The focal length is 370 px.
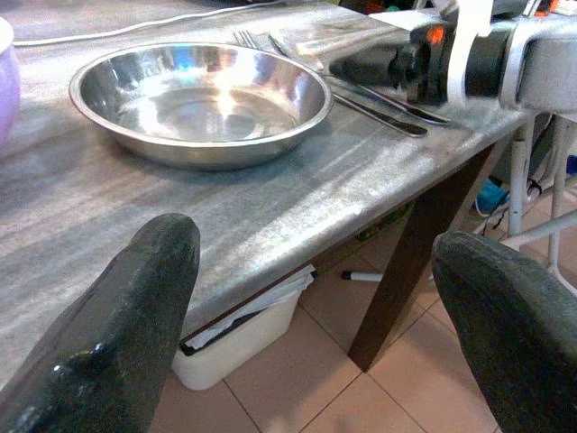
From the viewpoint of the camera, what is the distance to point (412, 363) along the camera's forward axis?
868 millimetres

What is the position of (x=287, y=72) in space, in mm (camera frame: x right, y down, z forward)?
(-4, -109, 274)

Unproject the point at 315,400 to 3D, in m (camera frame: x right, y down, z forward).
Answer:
(0.051, 0.404, 0.793)

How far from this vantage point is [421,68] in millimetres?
263

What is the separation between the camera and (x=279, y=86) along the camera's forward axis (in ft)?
0.908

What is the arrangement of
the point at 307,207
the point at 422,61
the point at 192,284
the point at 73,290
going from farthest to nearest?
the point at 422,61
the point at 307,207
the point at 73,290
the point at 192,284

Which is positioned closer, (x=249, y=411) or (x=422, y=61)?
(x=422, y=61)

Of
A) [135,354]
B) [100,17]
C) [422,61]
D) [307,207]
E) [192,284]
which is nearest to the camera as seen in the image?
[135,354]

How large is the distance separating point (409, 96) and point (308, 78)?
88 mm

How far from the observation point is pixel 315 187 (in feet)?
0.727

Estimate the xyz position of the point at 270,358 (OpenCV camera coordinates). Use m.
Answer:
(-0.051, 0.329, 0.840)

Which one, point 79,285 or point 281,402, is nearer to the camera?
point 79,285

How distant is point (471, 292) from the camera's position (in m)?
0.081

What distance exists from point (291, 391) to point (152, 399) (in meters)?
0.806

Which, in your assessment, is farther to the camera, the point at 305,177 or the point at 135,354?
the point at 305,177

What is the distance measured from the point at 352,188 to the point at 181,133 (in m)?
0.119

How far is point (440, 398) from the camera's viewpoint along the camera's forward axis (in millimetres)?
819

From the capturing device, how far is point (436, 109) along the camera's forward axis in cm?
31.5

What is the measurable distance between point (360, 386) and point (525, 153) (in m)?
0.637

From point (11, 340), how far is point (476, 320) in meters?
0.155

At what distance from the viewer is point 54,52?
31.0 cm

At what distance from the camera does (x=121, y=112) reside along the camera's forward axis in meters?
0.231

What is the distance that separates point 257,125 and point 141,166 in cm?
8.4
